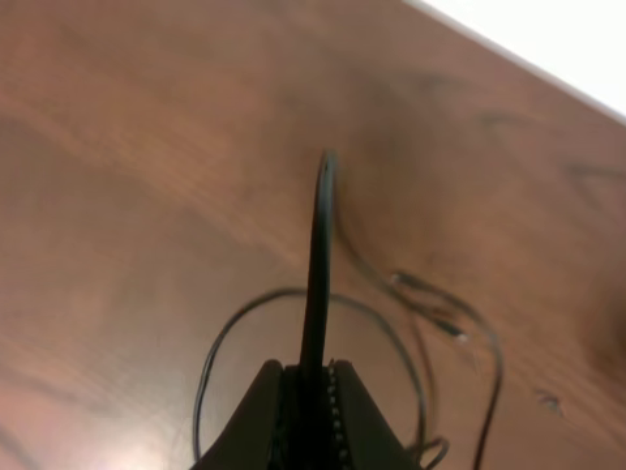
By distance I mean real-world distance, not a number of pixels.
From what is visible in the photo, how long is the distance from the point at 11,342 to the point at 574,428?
0.519m

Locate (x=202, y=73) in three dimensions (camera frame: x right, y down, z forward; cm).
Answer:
(-11.4, -16.6, 43.5)

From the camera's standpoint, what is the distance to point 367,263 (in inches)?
16.28

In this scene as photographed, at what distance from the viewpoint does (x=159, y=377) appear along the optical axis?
0.363 meters

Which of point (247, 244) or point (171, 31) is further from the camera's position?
point (171, 31)

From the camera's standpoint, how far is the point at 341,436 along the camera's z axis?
70 mm

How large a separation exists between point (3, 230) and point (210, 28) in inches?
11.17

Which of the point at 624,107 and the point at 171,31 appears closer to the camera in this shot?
the point at 171,31

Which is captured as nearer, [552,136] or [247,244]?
[247,244]

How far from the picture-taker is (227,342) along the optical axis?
0.378m

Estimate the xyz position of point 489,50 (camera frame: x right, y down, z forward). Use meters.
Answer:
(0.207, -0.216, 0.495)

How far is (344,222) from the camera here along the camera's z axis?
0.420 meters

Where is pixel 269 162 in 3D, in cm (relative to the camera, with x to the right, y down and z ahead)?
(-4.4, -7.2, 42.3)

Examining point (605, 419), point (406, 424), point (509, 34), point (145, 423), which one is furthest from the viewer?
point (509, 34)

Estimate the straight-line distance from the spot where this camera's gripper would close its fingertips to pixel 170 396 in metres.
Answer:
0.310

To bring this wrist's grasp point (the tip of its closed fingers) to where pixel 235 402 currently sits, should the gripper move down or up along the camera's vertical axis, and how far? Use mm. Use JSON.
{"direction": "down", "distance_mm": 112}

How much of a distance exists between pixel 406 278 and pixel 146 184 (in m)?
0.265

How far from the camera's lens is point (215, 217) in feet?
1.319

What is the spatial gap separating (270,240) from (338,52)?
22.4 cm

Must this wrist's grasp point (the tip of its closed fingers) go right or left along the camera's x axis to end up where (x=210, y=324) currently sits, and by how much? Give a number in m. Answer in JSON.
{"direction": "left", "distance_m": 0.090}

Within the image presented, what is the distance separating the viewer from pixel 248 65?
44.5 cm

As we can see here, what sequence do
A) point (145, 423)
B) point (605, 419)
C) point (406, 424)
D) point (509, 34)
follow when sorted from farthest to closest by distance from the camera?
point (509, 34) > point (605, 419) > point (406, 424) > point (145, 423)

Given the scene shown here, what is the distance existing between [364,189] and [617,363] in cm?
31.2

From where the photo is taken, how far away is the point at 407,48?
479mm

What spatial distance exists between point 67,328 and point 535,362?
436 mm

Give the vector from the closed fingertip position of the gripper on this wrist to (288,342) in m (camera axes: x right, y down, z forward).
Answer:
(-0.020, 0.064, 0.291)

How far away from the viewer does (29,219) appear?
0.377 meters
